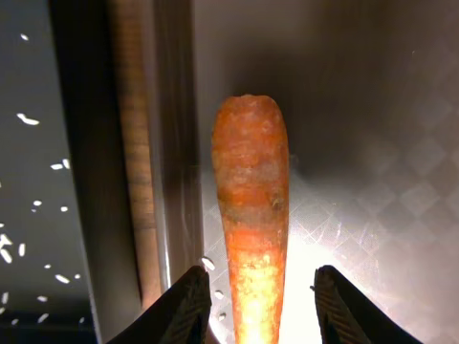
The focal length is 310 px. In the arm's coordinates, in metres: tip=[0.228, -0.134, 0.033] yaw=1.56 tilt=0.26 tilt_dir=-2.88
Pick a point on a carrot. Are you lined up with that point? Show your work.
Carrot: pixel (249, 138)
Going straight down, the gripper lands at: (258, 261)
Gap right in the image ≈ -0.004 m
Gap up in the image ≈ 0.043 m
Image right, in the arm's axes = (cos(yaw), sin(yaw)) = (cos(1.56), sin(1.56)) = (0.011, 1.000)
Image up, in the arm's axes = (-sin(yaw), cos(yaw)) = (-1.000, 0.011)
Move = gap right · image right + gap up · image up = -0.004 · (0.011, 1.000) + 0.043 · (-1.000, 0.011) = (-0.043, -0.004) m
Target = tip + move = (0.228, -0.134) + (-0.043, -0.004) = (0.185, -0.138) m
Length of the move = √((-0.043)² + (-0.004)²) = 0.043 m
Lined up (within 0.02 m)? 0.043 ≥ 0.02, so no
